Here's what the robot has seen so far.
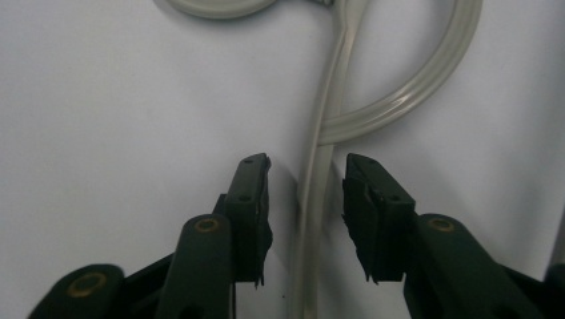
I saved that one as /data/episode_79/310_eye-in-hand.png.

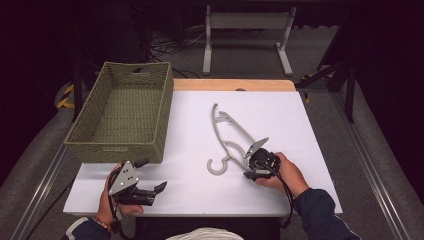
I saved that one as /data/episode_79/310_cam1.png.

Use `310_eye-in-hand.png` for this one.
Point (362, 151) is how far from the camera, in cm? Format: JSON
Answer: {"value_cm": 11.5}
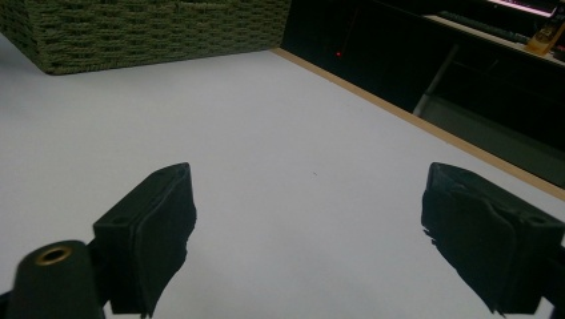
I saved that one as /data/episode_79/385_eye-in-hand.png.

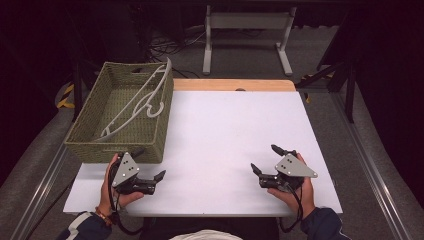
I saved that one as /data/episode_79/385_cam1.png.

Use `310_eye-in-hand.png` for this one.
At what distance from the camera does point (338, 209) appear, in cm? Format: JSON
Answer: {"value_cm": 11.2}
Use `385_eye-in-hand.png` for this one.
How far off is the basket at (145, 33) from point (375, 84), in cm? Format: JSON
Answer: {"value_cm": 156.1}
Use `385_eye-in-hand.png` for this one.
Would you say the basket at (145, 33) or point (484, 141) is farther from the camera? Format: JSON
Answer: {"value": "point (484, 141)"}
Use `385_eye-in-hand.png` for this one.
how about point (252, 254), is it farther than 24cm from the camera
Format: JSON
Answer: {"value": false}
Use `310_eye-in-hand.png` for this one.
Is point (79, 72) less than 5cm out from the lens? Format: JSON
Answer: {"value": false}
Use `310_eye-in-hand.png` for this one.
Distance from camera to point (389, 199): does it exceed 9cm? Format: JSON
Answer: {"value": false}
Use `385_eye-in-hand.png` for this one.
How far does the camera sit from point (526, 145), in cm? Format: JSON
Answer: {"value_cm": 142.6}
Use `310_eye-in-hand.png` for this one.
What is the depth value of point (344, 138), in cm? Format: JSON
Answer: {"value_cm": 10.0}
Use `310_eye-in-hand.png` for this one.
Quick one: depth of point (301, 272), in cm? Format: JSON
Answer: {"value_cm": 10.5}
